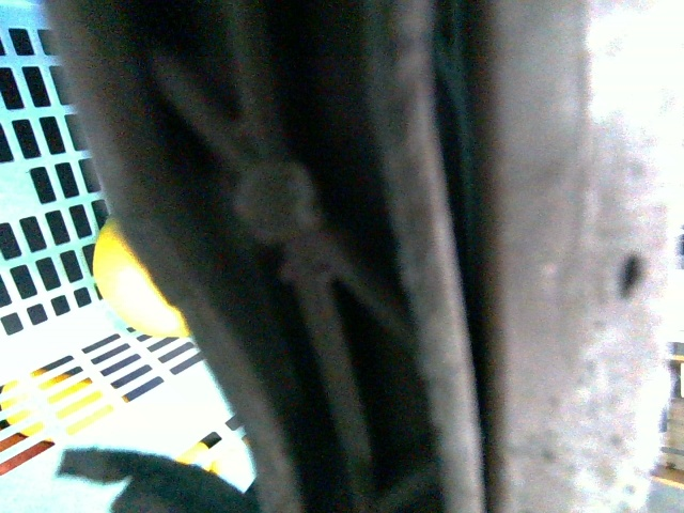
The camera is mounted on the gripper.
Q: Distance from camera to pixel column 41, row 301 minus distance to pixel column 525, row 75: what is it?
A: Along the optical axis, pixel column 41, row 301 is offset behind pixel column 525, row 75 by 19.6 cm.
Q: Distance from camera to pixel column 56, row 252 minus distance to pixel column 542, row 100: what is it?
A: Along the optical axis, pixel column 56, row 252 is offset behind pixel column 542, row 100 by 19.6 cm.
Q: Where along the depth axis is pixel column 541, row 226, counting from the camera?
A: The estimated depth of pixel column 541, row 226 from the camera is 6.4 cm.
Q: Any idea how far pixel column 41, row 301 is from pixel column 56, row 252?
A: The distance of pixel column 41, row 301 from pixel column 56, row 252 is about 3.1 cm.
